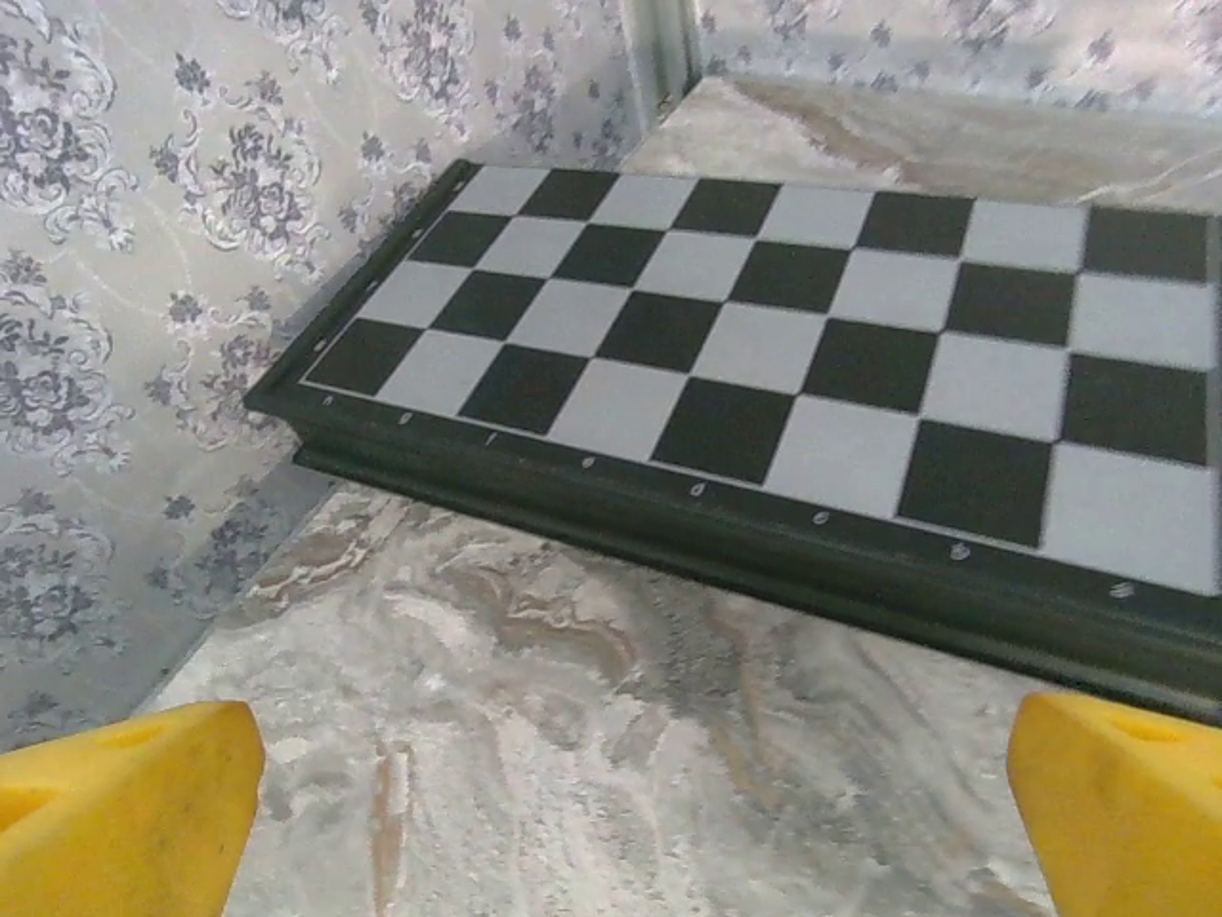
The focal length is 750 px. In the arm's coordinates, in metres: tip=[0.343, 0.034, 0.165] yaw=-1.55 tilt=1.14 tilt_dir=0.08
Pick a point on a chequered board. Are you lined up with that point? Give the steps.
Chequered board: pixel (982, 371)
Where the gripper would land if lowered straight down: below the image
Error right in the image ≈ 0.104 m
Error up in the image ≈ 0.148 m
Image right, in the arm's axes = (cos(yaw), sin(yaw)) = (cos(-1.55), sin(-1.55)) = (0.021, -1.000)
Image up, in the arm's axes = (-sin(yaw), cos(yaw)) = (1.000, 0.021)
Move = error right × image right + error up × image up = 0.104 × (0.021, -1.000) + 0.148 × (1.000, 0.021) = (0.150, -0.101) m
New position = tip + move = (0.343, 0.034) + (0.150, -0.101) = (0.493, -0.067) m
Distance to move = √(0.150² + (-0.101)²) = 0.181 m
Lined up (within 0.02 m)? 0.181 ≥ 0.02, so no
